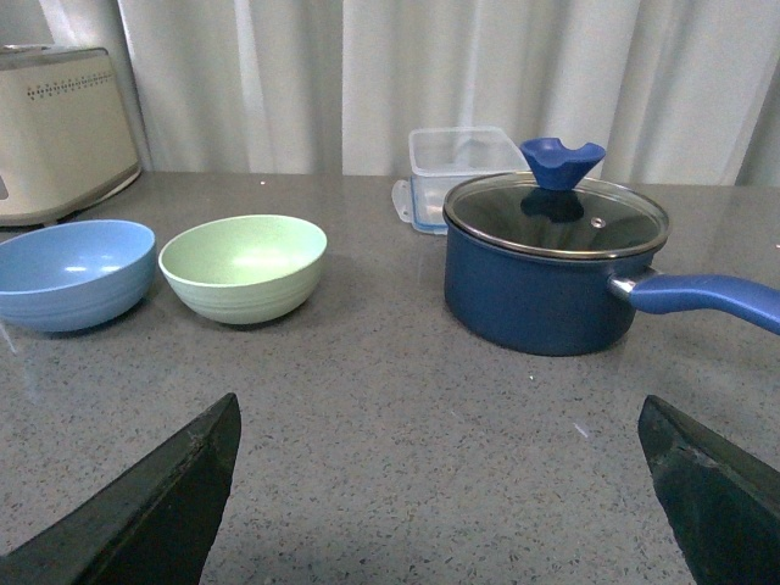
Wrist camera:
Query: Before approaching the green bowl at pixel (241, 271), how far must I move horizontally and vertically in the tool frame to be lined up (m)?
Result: 0.148 m to the left; 0.135 m down
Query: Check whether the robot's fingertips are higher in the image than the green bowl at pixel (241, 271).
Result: no
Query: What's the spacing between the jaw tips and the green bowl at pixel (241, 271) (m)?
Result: 0.384 m
